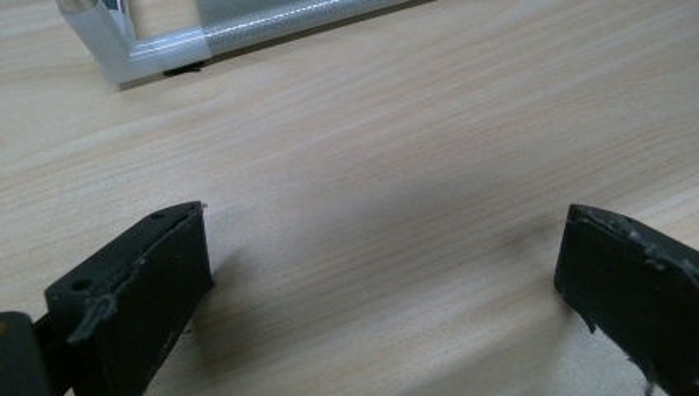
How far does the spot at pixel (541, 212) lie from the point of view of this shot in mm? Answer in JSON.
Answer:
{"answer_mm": 108}
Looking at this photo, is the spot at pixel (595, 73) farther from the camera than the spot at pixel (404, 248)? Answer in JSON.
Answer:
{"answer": true}
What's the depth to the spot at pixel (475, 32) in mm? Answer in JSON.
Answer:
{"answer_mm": 141}
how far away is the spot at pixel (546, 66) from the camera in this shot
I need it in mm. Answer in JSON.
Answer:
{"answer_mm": 133}
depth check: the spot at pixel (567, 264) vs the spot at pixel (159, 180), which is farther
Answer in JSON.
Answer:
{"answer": "spot at pixel (159, 180)"}
